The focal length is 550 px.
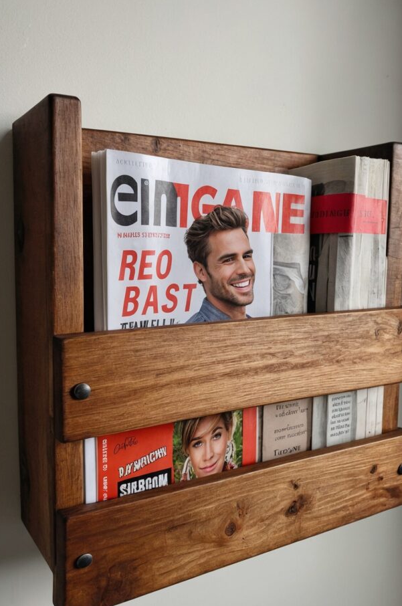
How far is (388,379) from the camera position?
66cm

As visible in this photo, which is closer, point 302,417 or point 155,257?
point 155,257

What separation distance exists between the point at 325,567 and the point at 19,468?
0.55 m

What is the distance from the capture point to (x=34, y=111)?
0.49 meters

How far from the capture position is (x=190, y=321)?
558 millimetres

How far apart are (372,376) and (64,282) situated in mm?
380

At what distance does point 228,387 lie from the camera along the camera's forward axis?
0.54 metres

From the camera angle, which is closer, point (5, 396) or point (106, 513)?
point (106, 513)

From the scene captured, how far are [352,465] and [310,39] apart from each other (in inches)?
22.6

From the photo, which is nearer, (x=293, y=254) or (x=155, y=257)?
(x=155, y=257)

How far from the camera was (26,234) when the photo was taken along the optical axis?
1.76 ft

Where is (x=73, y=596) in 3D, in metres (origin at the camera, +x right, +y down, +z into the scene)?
(-0.11, 0.25, 0.47)

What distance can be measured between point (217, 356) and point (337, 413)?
0.21 meters

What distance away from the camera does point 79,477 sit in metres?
0.49

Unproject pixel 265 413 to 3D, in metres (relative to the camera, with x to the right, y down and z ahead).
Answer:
(0.07, 0.12, 0.61)

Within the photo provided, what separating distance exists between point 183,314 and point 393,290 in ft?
0.95

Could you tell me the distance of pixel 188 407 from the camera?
52cm

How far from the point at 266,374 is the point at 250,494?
5.0 inches

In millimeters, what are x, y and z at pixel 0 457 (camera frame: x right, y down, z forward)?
(-217, 167, 594)

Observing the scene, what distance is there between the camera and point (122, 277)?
0.50 metres

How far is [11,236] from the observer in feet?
1.89
